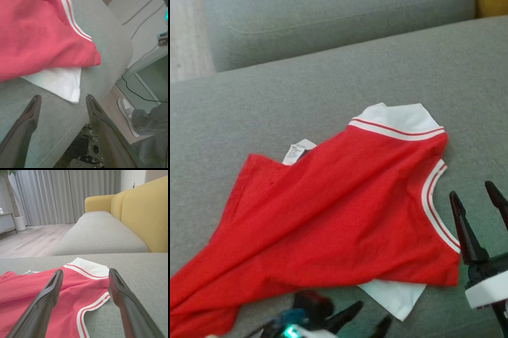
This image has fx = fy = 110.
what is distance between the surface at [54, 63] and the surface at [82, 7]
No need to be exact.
The 3D distance between the surface at [54, 63] and the surface at [82, 7] comes to 0.22 m.
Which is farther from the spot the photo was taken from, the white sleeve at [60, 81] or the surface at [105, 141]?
For the white sleeve at [60, 81] versus the surface at [105, 141], the deeper object is the white sleeve at [60, 81].
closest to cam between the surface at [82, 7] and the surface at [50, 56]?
Out of the surface at [82, 7] and the surface at [50, 56], closest to the camera is the surface at [50, 56].
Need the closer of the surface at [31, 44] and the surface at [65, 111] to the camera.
Comparing the surface at [31, 44] and the surface at [65, 111], the smaller distance from the camera belongs to the surface at [31, 44].
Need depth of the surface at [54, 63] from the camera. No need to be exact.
From where the picture was taken, the surface at [54, 63] is about 0.15 m away.
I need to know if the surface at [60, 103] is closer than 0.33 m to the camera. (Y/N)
Y
